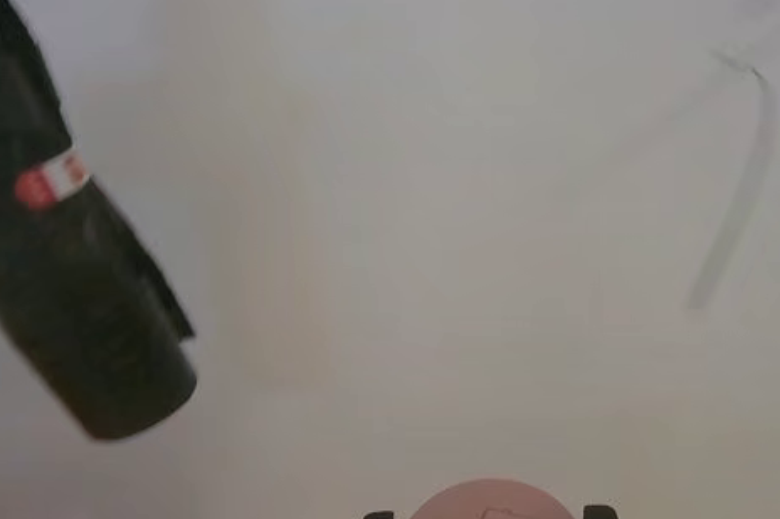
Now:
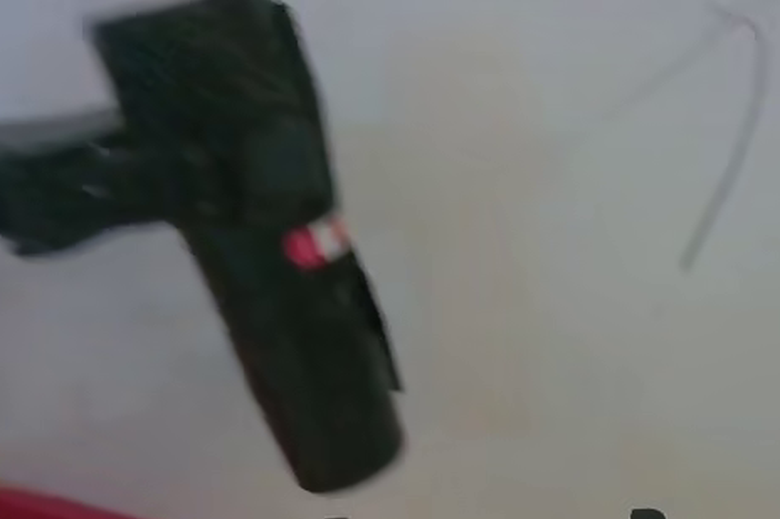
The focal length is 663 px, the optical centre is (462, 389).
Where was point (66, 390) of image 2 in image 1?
[54, 440]
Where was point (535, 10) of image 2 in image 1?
[537, 58]
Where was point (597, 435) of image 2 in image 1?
[605, 476]
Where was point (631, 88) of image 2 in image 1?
[635, 134]
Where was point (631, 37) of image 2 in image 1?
[635, 84]
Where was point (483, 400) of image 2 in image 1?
[488, 443]
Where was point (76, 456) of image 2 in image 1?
[66, 507]
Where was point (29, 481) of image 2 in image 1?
out of view
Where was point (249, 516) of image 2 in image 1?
out of view
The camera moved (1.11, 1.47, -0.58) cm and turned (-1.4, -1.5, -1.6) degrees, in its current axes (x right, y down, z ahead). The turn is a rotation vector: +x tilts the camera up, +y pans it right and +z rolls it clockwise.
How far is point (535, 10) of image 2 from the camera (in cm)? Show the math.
Same point in image 1: (537, 58)
Lens distortion: small
With the camera's turn undone = (537, 58) rotated by (1.4, 1.5, 1.6) degrees = (565, 39)
Parallax in x = 565 - 535 = 30 px
Pixels from centre = 565 - 462 = 103 px
Depth = (focal length × move right - pixels from centre × move ahead) / parallax = (663 × 1.11 - 103 × (-0.58)) / 30 = (735.93 - (-59.74)) / 30 = 795.67 / 30 = 26.5 cm
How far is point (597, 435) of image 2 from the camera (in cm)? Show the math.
Same point in image 1: (605, 476)
Lens distortion: small
With the camera's turn undone = (605, 476) rotated by (1.4, 1.5, 1.6) degrees = (621, 464)
Parallax in y = 464 - 435 = 29 px
Pixels from centre = 464 - 389 = 75 px
Depth = (focal length × move down - pixels from centre × move ahead) / parallax = (663 × 1.47 - 75 × (-0.58)) / 29 = (974.61 - (-43.5)) / 29 = 1018.11 / 29 = 35.1 cm
